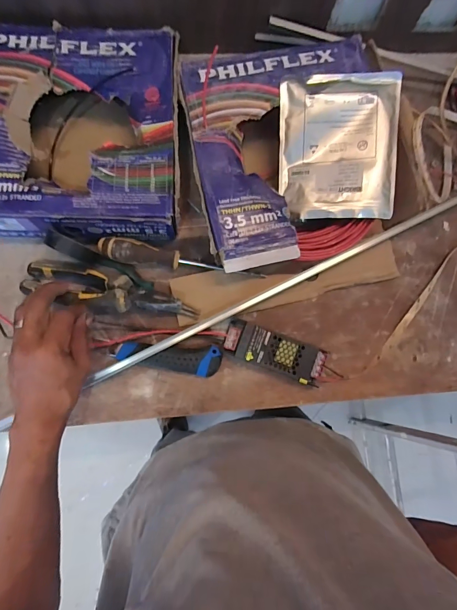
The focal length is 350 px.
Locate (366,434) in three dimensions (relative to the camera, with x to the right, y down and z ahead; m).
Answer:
(0.516, 0.485, 1.295)

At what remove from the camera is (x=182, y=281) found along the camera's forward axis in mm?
484

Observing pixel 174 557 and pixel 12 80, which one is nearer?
pixel 174 557

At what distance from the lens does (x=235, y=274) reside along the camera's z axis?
0.494 metres

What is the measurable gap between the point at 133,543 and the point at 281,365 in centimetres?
29.4

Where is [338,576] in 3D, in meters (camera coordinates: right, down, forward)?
(0.073, 0.179, 0.228)

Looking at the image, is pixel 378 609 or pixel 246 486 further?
pixel 246 486

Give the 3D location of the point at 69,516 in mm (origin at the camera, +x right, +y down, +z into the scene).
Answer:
(-568, 752, 1232)

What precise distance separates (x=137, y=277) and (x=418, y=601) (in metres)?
0.414

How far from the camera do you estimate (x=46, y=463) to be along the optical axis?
0.361 metres

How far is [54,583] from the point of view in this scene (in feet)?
1.189

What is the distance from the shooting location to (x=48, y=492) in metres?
0.365

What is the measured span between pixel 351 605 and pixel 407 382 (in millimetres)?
344

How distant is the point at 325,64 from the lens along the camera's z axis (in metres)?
0.468

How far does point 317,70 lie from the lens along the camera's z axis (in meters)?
0.466

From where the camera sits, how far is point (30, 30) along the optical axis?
45.2cm

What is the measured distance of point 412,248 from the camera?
20.37 inches

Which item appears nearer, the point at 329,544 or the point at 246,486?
the point at 329,544

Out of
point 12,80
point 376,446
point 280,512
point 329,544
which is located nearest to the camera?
point 329,544

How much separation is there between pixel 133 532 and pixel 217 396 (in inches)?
8.13

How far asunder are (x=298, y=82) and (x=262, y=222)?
193mm

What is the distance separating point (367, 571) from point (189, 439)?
15.33 inches

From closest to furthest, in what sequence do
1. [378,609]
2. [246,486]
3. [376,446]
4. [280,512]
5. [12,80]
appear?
[378,609] < [280,512] < [246,486] < [12,80] < [376,446]
